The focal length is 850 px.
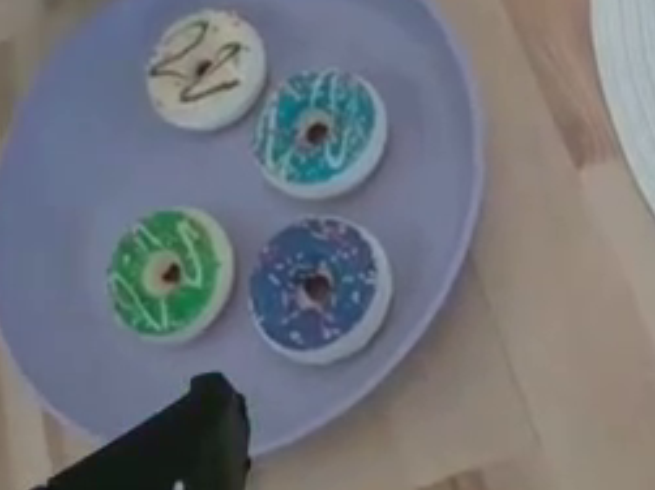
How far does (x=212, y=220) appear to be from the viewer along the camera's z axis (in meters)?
0.31

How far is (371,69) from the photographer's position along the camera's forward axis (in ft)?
1.02

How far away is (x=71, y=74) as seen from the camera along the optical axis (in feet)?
1.16

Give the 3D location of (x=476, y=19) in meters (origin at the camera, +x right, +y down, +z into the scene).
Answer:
(0.055, -0.082, 0.310)

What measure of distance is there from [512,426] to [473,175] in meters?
0.08

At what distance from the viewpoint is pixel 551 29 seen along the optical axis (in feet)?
0.97

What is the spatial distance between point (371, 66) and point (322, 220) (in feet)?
0.21

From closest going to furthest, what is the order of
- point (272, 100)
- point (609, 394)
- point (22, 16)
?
point (609, 394) → point (272, 100) → point (22, 16)

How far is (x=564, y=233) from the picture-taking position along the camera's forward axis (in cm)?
27.3

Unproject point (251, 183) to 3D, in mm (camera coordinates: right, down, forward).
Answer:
(-27, -22, 317)

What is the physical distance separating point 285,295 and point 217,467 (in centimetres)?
19.3

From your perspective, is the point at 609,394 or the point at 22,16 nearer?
the point at 609,394

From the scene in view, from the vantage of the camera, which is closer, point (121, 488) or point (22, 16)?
point (121, 488)

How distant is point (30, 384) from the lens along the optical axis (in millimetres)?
305

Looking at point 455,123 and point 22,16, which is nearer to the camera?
point 455,123

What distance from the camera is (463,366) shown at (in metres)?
0.27

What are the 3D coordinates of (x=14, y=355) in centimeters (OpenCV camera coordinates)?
(-11.1, 4.0, 31.3)

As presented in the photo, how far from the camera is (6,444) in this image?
1.098 feet

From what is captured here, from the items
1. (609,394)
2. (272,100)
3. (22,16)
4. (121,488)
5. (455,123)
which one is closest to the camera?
(121,488)

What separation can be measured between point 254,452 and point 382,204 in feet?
0.31

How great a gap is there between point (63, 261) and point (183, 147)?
0.208 ft

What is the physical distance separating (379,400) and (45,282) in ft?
0.45

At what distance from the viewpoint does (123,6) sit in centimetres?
35.0
